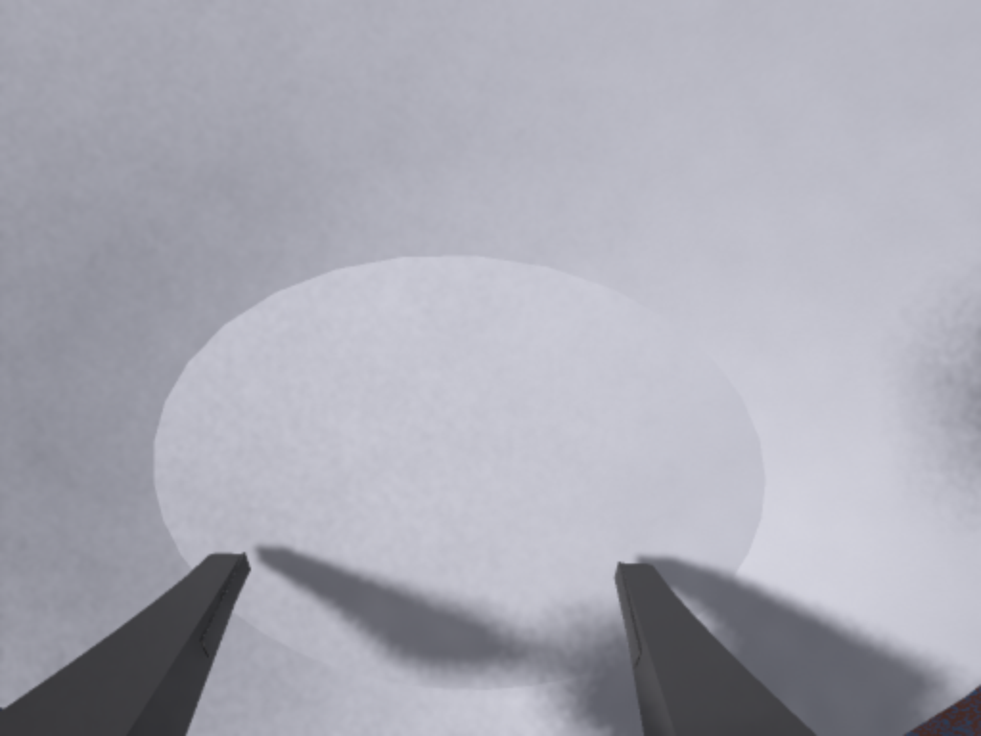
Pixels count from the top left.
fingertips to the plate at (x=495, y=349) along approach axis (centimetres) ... 0.5
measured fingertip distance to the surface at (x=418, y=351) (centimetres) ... 5.4
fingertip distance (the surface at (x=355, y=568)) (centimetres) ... 2.2
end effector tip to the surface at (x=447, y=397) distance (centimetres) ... 4.4
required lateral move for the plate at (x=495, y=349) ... right
